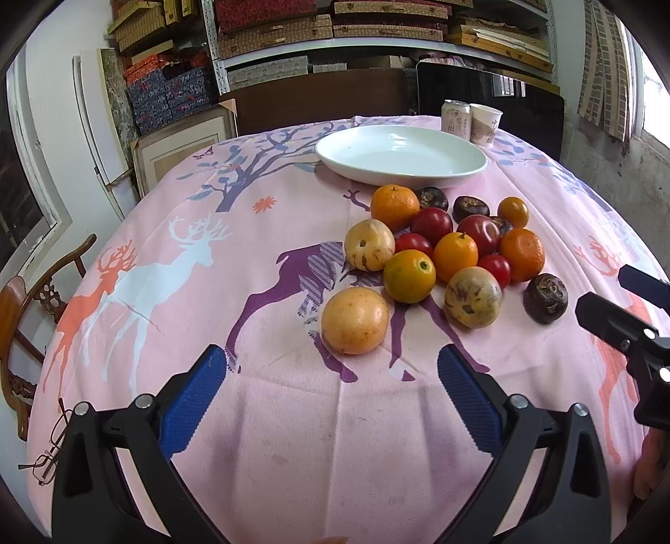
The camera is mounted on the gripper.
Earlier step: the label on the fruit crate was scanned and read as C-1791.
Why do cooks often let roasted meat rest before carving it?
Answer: Resting helps the meat hold on to its juices when it is cut.
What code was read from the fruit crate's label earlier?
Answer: C-1791
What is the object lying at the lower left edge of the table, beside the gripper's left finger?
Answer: A pair of glasses
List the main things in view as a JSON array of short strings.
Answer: ["plate", "fruit", "tablecloth", "can", "paper cup", "glasses", "wooden chair", "shelves", "boxes", "curtain", "gripper"]
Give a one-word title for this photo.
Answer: Tabletop
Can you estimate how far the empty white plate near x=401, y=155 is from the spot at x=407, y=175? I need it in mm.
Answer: approx. 156mm
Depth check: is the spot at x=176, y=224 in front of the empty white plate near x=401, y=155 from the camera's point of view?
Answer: yes
